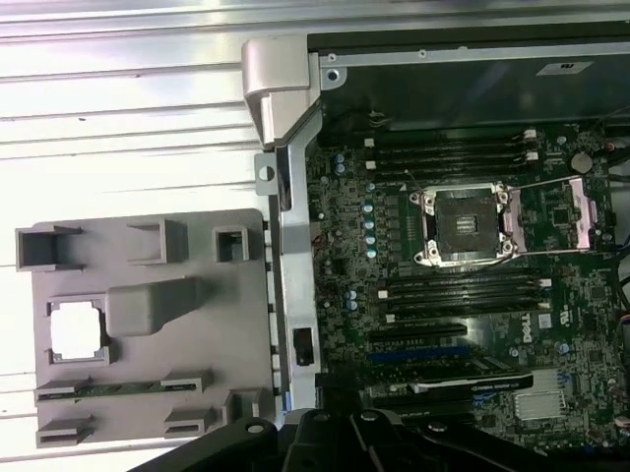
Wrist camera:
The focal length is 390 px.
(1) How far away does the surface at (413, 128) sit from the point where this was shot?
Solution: The depth of the surface at (413, 128) is 36.2 cm.
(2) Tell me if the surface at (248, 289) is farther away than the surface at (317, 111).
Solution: Yep.
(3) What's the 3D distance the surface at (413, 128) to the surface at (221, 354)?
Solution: A string stretched from the surface at (413, 128) to the surface at (221, 354) would measure 27.7 cm.
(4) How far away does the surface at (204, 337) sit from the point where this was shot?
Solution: The distance from the camera to the surface at (204, 337) is 36.4 cm.
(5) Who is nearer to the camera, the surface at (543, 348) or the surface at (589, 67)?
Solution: Weighing the surface at (543, 348) against the surface at (589, 67) for camera distance, the nearer is the surface at (589, 67).
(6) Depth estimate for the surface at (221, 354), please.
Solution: The camera sees the surface at (221, 354) at a depth of 36.4 cm.
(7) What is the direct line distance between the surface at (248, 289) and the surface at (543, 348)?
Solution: The real-world distance between the surface at (248, 289) and the surface at (543, 348) is approximately 28.2 cm.
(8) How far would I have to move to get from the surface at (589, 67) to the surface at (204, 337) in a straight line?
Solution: The distance from the surface at (589, 67) to the surface at (204, 337) is 36.7 cm.
